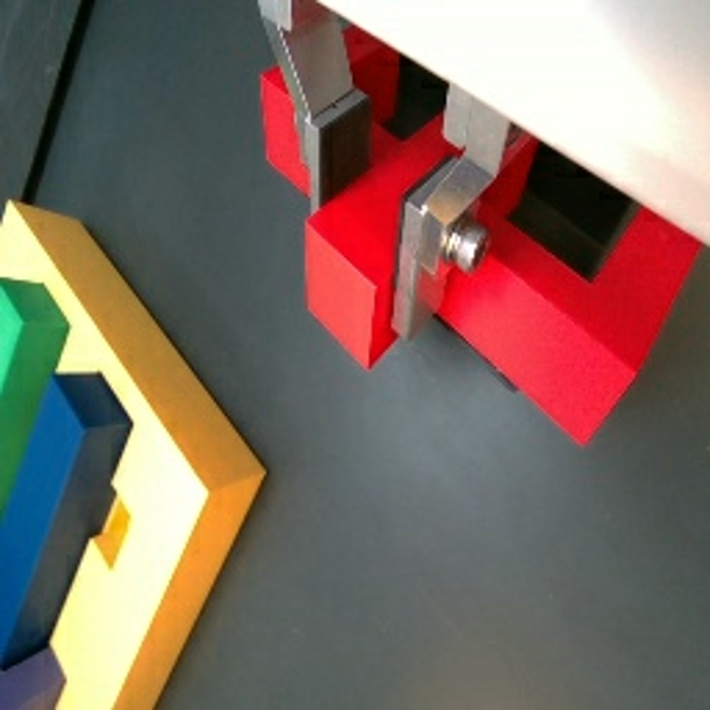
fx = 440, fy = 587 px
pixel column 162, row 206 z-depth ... 31 centimetres
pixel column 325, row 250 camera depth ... 14 centimetres
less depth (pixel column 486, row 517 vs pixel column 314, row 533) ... pixel column 486, row 517
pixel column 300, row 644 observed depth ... 26 centimetres
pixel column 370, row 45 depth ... 21 centimetres
